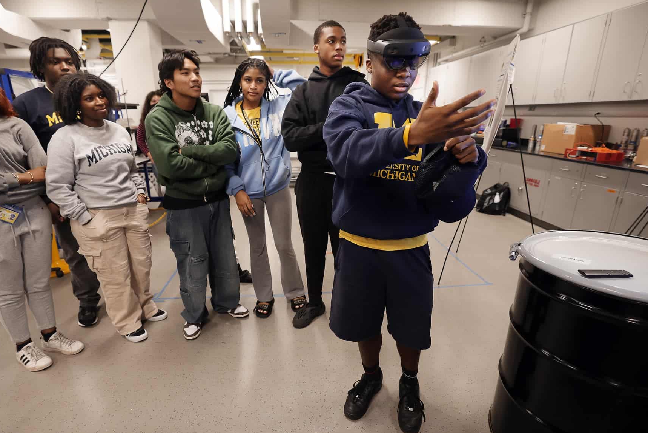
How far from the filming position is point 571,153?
12.8ft

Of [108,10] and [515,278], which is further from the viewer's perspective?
[108,10]

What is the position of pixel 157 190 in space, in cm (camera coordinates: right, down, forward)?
(-251, -38, 472)

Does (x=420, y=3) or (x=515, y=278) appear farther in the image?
(x=420, y=3)

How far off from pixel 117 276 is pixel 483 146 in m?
2.01

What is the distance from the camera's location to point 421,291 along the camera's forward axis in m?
1.21

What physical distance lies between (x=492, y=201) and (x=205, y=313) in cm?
415

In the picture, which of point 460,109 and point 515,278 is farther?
point 515,278

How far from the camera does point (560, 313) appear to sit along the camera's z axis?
0.98 meters

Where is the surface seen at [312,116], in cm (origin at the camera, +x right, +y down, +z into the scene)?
(-7, -55, 179)

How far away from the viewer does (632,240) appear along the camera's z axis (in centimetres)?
122

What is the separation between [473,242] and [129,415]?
3.36 meters

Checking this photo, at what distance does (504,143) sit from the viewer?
16.8 ft

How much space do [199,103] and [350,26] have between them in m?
4.69

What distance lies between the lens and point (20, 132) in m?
1.55

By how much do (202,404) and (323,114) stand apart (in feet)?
5.19

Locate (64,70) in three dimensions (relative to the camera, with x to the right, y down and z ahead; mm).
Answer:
(-1509, -845, 1795)

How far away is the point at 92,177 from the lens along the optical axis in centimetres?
165

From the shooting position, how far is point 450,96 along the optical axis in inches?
269

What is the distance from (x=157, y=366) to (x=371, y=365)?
46.1 inches

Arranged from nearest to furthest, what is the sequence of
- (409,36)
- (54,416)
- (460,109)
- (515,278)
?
1. (460,109)
2. (409,36)
3. (54,416)
4. (515,278)

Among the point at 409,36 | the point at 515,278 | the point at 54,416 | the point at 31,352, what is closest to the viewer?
the point at 409,36

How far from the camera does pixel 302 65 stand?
34.4 ft
